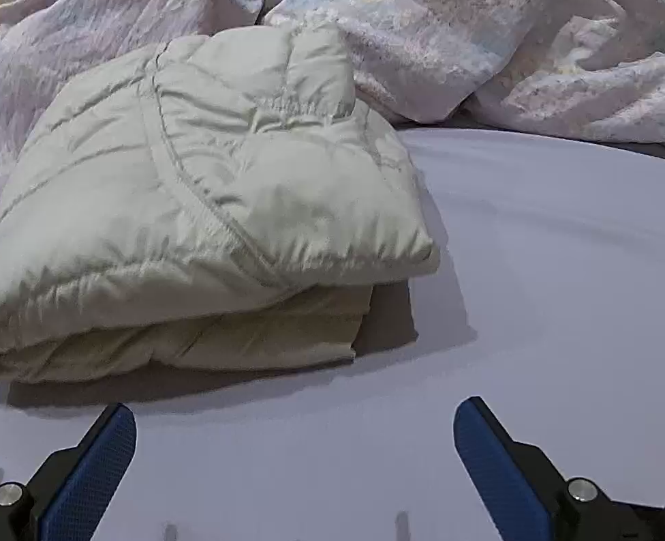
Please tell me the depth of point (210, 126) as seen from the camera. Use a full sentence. Point (210, 126) has a depth from the camera of 22.6 cm.
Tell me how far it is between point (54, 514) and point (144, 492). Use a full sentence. The 3D distance between point (54, 514) and point (144, 492) comes to 13.4 cm.
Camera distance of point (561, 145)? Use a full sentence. In this image, the depth of point (561, 145) is roughly 37.6 cm.
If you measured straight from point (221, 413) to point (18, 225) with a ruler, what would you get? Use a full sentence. The distance separating point (221, 413) and point (18, 225) is roughly 15.6 cm.
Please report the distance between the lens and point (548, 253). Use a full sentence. The range from the camera to point (548, 253) is 26.6 cm.
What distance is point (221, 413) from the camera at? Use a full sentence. The distance from the camera to point (221, 413) is 20.4 cm.
